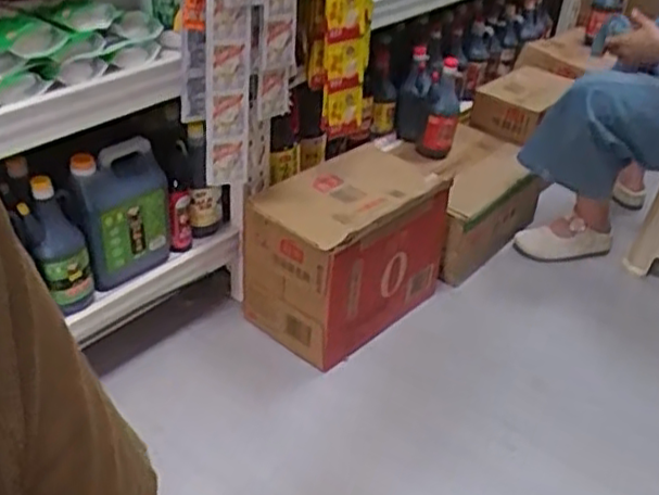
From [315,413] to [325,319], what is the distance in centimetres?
15.5

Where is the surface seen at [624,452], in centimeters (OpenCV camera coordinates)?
(49.5, 34.3, 123.0)

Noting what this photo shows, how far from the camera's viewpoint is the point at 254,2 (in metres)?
0.955

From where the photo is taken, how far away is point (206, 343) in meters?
1.375

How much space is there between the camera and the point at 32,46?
908 millimetres

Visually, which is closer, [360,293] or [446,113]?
[360,293]

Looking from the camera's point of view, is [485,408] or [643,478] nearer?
[643,478]

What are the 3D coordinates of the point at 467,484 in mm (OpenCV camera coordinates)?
(219, 376, 1169)

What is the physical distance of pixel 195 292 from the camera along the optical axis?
4.750 feet

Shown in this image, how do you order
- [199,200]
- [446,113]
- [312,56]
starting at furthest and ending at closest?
[446,113] > [199,200] > [312,56]

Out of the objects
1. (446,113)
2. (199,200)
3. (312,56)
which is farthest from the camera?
(446,113)

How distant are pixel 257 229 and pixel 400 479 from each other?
1.541 feet

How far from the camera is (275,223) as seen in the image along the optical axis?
121.7 cm

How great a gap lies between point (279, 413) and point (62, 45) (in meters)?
0.657

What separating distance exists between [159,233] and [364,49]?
0.436 meters

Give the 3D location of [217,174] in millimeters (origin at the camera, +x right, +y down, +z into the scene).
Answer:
(-168, -110, 1112)

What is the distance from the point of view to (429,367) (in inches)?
53.26

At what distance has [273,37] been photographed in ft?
3.332

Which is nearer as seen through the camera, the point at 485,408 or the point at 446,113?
the point at 485,408

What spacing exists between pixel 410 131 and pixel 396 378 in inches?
22.10

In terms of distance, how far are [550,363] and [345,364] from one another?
41.4 centimetres

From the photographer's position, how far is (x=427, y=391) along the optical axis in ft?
4.273

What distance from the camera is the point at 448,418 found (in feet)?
4.167
